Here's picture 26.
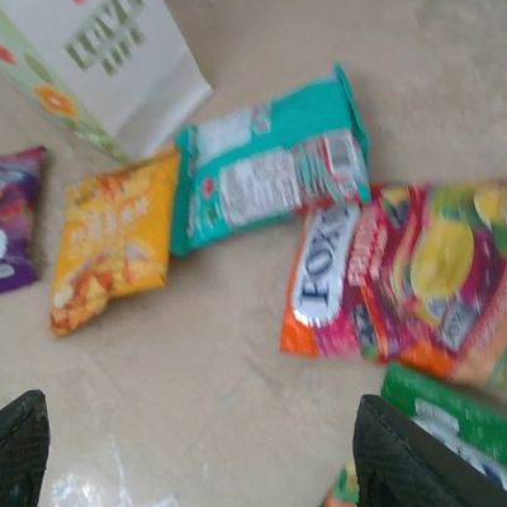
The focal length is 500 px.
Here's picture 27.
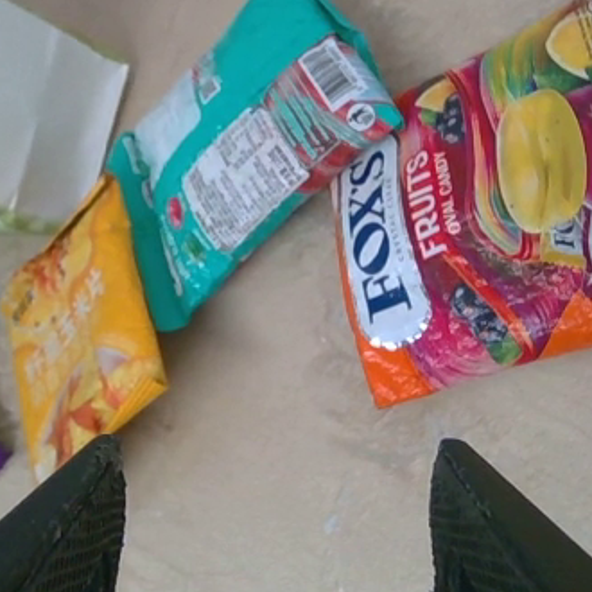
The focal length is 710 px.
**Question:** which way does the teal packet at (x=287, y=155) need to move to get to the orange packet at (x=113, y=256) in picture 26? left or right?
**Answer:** Left

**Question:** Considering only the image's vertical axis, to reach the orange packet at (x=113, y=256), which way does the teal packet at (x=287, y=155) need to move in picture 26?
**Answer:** Down

